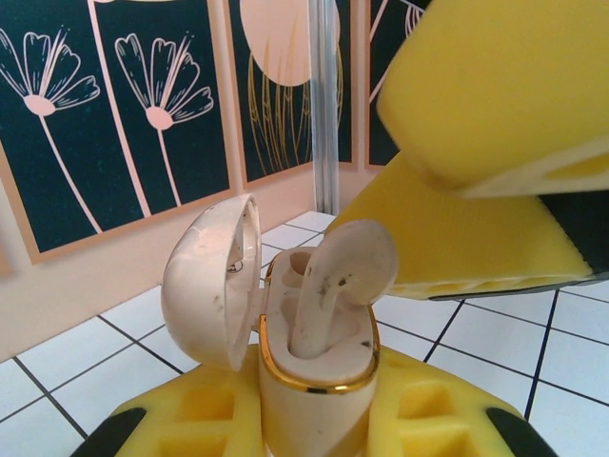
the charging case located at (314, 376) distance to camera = 6.0 centimetres
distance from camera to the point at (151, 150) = 53.7 centimetres
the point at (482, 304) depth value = 50.0 centimetres
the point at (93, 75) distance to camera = 45.7 centimetres
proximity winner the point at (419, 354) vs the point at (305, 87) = The point at (419, 354)
